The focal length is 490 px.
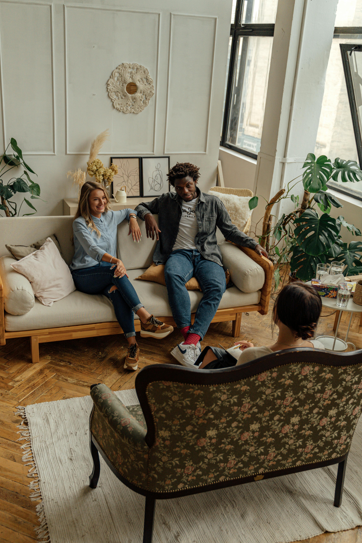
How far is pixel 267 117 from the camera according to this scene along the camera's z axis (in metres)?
4.94

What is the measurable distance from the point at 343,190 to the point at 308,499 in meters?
3.38

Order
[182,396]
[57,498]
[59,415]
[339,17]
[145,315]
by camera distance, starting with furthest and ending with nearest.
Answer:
[339,17]
[145,315]
[59,415]
[57,498]
[182,396]

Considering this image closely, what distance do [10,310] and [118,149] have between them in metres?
2.68

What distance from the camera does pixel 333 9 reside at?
14.8 feet

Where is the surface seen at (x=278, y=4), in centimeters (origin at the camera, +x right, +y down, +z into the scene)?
(91, -249, 462)

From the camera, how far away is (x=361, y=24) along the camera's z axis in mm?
4452

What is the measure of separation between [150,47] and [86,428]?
3.83m

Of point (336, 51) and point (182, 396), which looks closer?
point (182, 396)

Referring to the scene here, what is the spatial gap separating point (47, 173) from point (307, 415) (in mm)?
3849

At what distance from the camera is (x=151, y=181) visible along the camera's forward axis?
5.30 meters

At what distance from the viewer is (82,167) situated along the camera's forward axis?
501 centimetres

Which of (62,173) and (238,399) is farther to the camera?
(62,173)

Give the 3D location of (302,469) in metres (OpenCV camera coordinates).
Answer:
(0.51, 0.84, 2.06)

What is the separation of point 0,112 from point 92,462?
347 centimetres

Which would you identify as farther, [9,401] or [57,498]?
[9,401]

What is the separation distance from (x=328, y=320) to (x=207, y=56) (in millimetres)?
2974

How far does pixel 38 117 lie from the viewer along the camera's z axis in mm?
4671

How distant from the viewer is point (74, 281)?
3.36 m

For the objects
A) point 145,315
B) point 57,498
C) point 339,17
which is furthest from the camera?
point 339,17

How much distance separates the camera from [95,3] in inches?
179

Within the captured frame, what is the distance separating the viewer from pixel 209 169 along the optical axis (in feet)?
18.4

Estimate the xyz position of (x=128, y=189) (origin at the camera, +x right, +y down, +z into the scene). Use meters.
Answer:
(-0.56, -0.87, 5.21)
